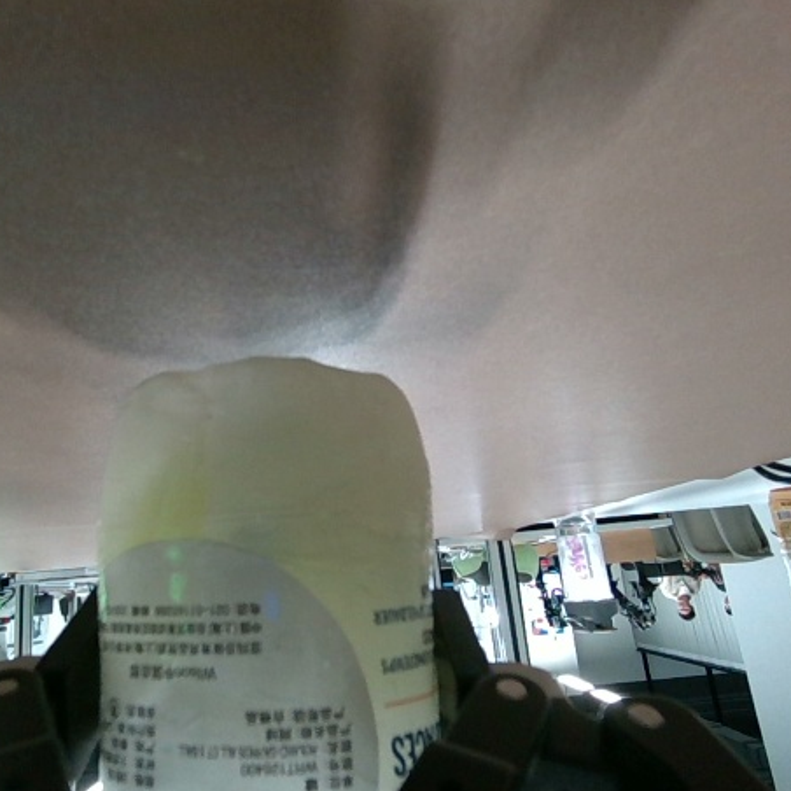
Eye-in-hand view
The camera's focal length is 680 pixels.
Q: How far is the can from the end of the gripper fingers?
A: 5.7cm.
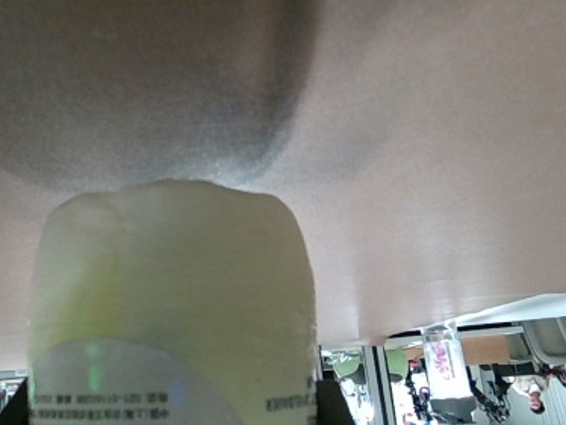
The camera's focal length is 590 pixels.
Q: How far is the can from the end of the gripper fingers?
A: 5.6cm.
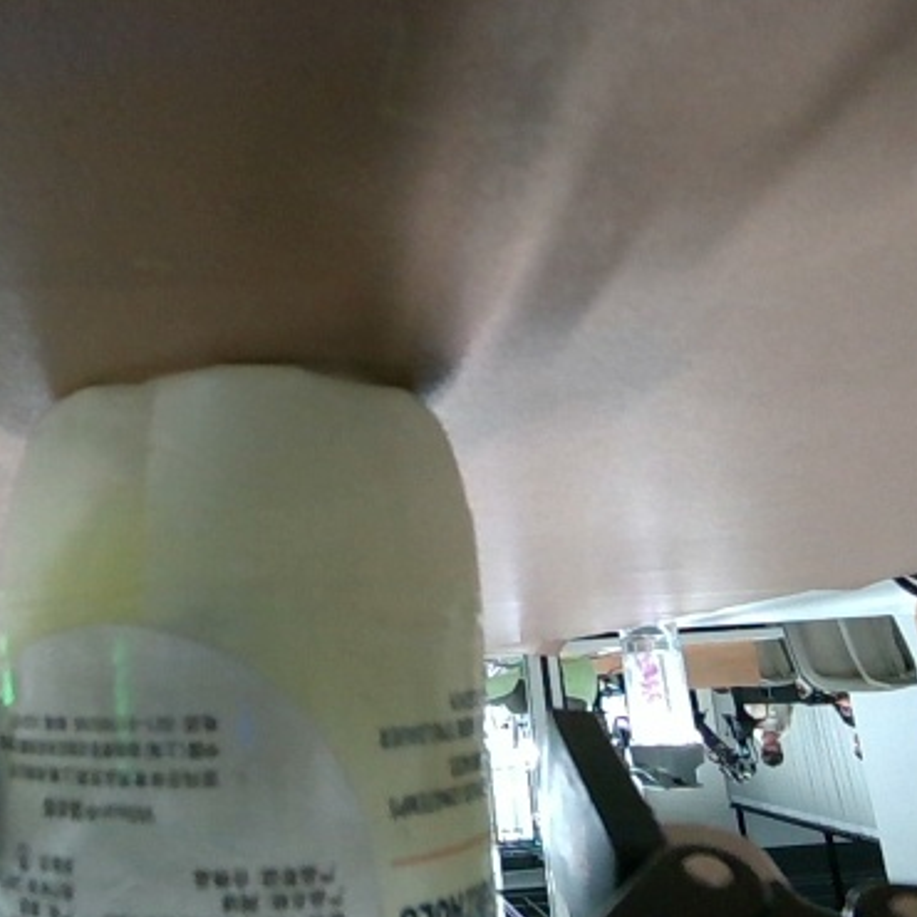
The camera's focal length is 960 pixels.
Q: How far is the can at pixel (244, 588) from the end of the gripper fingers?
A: 6.8cm.
